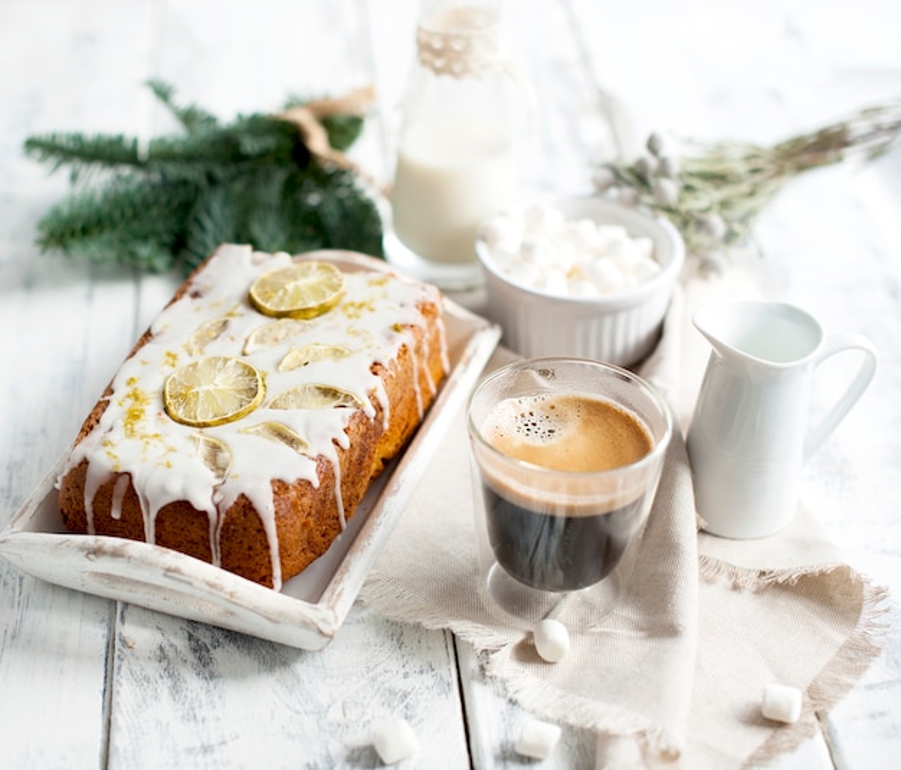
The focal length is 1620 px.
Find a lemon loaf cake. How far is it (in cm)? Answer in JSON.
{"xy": [258, 409], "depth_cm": 66.4}
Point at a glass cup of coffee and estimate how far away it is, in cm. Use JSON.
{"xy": [563, 485], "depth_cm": 61.4}
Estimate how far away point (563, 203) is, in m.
0.827
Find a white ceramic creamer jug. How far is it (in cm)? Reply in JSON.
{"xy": [762, 412], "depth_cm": 66.4}
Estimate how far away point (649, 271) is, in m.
0.774
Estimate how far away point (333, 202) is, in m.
0.875
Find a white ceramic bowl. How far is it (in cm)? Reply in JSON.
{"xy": [589, 315], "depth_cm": 76.2}
